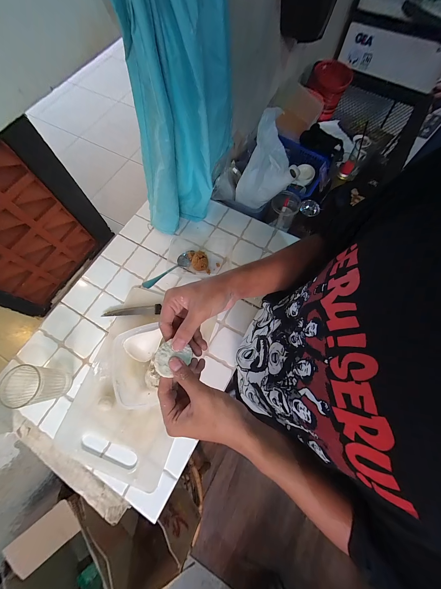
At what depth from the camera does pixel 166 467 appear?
478mm

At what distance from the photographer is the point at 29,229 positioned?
3.962 feet

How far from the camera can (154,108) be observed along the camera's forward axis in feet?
1.28

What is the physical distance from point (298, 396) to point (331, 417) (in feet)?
0.16

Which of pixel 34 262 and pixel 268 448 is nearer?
pixel 268 448

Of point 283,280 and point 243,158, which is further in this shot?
point 243,158

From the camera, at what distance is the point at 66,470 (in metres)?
0.49

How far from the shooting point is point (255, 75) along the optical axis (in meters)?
0.95

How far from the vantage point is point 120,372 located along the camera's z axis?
54.0cm

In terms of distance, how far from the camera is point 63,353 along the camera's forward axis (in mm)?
564

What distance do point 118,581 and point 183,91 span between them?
1.22 m

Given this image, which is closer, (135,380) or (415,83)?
(135,380)

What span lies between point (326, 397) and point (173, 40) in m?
0.54

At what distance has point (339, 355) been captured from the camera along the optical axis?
0.23 metres

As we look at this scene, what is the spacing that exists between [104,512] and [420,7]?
8.851 feet

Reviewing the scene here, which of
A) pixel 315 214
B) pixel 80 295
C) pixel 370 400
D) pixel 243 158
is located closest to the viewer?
pixel 370 400

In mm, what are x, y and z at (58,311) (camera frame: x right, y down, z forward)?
(-433, 46, 597)

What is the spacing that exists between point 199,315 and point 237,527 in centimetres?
148.8

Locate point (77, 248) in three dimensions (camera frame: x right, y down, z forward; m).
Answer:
(-0.986, -0.316, 1.538)

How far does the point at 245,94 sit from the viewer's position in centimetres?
105.6

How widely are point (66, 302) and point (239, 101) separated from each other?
1200mm

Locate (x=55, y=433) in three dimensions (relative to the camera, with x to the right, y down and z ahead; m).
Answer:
(-0.371, 0.312, 0.502)

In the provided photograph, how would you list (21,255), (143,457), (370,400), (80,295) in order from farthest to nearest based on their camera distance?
(21,255) > (80,295) > (143,457) > (370,400)
